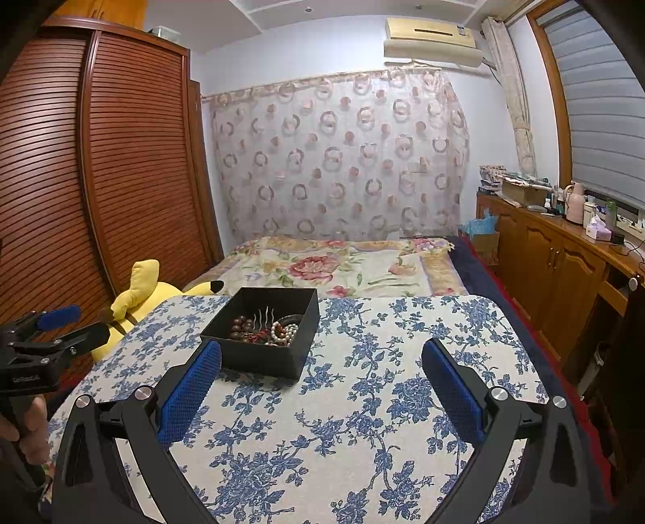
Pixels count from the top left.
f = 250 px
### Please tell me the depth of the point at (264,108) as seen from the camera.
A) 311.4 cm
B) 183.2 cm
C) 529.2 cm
B

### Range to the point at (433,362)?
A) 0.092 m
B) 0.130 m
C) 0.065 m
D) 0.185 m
A

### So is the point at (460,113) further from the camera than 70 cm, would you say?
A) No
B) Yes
B

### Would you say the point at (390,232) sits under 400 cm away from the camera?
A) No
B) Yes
B

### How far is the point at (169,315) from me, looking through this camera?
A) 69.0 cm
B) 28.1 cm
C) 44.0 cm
C

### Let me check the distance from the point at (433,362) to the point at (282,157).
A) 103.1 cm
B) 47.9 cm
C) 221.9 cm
C

